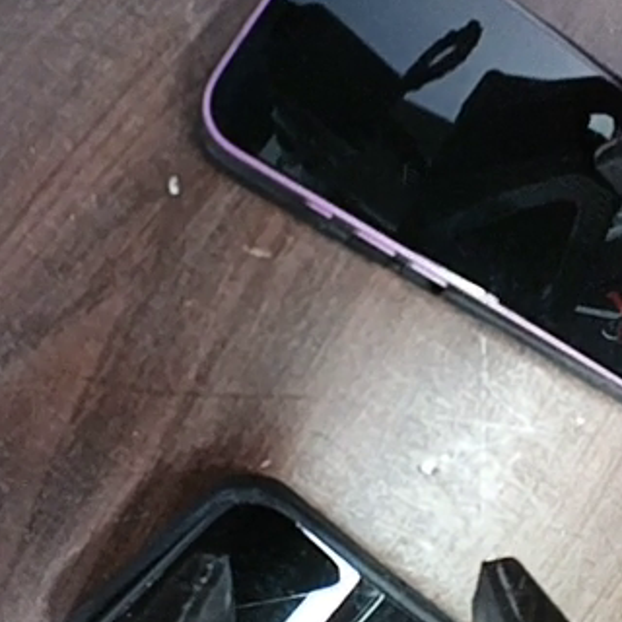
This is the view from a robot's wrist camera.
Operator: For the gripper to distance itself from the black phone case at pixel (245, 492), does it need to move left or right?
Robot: right
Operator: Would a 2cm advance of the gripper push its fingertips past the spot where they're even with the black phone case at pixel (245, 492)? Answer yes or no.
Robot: no
